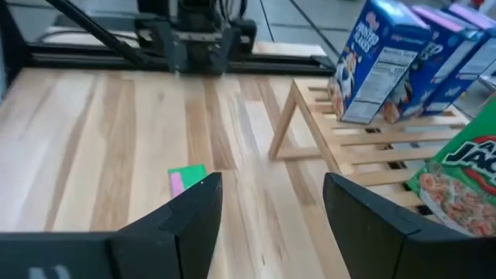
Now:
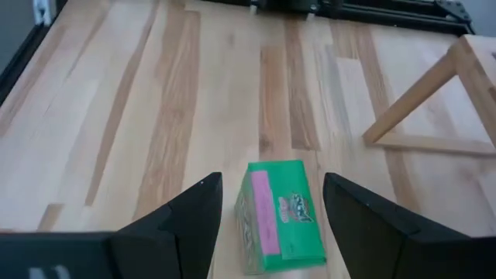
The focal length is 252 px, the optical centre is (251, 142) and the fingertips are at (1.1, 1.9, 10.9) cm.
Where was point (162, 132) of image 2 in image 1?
[108, 173]
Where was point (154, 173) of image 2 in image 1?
[103, 204]
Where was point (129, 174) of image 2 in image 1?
[82, 208]
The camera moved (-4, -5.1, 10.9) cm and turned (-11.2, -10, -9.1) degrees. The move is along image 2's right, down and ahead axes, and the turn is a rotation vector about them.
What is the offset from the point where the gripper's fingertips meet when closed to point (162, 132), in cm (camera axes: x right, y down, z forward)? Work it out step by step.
In image 1: (108, 173)
Lens distortion: small
With the camera's turn undone = (108, 173) rotated by (11.2, 10, 9.1) degrees = (162, 105)
Parallax in y = 105 - 132 = -27 px
Pixels from centre = 105 - 142 = -37 px
Depth = (focal length × move down - pixels from centre × move ahead) / parallax = (252 × (-5.1) - (-37) × 10.9) / (-27) = (-1285.2 - (-403.3)) / (-27) = -881.9 / (-27) = 32.7 cm
Right of the camera = (x - centre x) × depth / focal length = (162 - 251) × 32.7 / 252 = -11.5 cm
Down from the camera = (y - centre y) × depth / focal length = (132 - 142) × 32.7 / 252 = -1.3 cm
From the fingertips = (right, down, depth) - fingertips = (-11.5, -1.3, 32.7) - (1.1, 1.9, 10.9) = (-12.6, -3.2, 21.8) cm
Between the fingers? no
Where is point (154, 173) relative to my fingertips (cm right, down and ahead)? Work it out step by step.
In image 1: (103, 204)
Lens distortion: small
With the camera's turn undone = (103, 204) rotated by (11.2, 10, 9.1) degrees = (156, 132)
Parallax in y = 132 - 173 = -41 px
Pixels from centre = 132 - 142 = -10 px
Depth = (focal length × move down - pixels from centre × move ahead) / parallax = (252 × (-5.1) - (-10) × 10.9) / (-41) = (-1285.2 - (-109)) / (-41) = -1176.2 / (-41) = 28.7 cm
Right of the camera = (x - centre x) × depth / focal length = (154 - 251) × 28.7 / 252 = -11.0 cm
Down from the camera = (y - centre y) × depth / focal length = (173 - 142) × 28.7 / 252 = 3.5 cm
From the fingertips = (right, down, depth) - fingertips = (-11.0, 3.5, 28.7) - (1.1, 1.9, 10.9) = (-12.1, 1.6, 17.8) cm
Between the fingers? no
